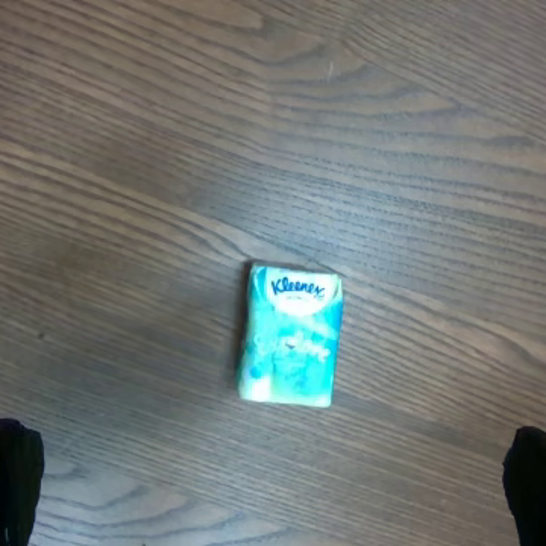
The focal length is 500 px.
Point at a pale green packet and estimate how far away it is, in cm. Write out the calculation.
Pixel: (288, 357)
Edge pixels: (284, 402), (298, 271)
Span in pixels = √((298 − 284)² + (402 − 271)²) = 132 px
Physical span ≈ 7.2 cm
Depth = focal length × physical span ÷ span in pixels = 500 × 7.2 ÷ 132 = 27.3 cm
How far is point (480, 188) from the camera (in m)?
0.309
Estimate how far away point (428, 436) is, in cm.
31.3
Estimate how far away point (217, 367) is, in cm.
29.3
